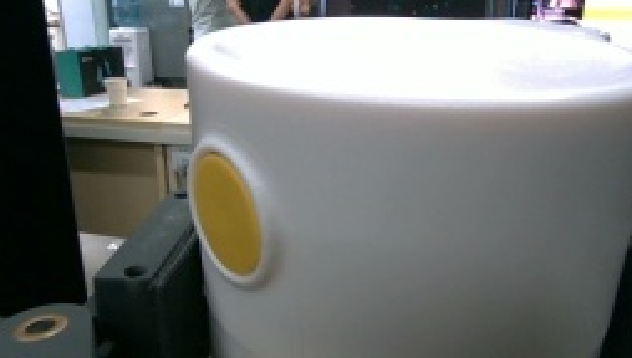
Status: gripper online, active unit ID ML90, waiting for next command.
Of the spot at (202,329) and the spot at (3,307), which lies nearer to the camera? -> Looking at the spot at (202,329) and the spot at (3,307), the camera sits closer to the spot at (202,329).
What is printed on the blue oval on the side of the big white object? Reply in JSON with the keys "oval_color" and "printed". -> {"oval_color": "yellow, not blue", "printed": "nothing visible"}
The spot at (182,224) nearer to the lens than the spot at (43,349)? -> No.
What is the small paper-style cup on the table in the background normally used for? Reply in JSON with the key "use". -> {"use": "holding a drink"}
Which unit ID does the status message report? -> ML90
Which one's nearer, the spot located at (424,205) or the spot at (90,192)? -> From the camera's viewpoint, the closer of the spot located at (424,205) and the spot at (90,192) is the spot located at (424,205).
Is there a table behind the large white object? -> Yes, there is.
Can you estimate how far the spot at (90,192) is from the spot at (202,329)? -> A straight line from the spot at (202,329) to the spot at (90,192) would be 186.2 centimetres long.
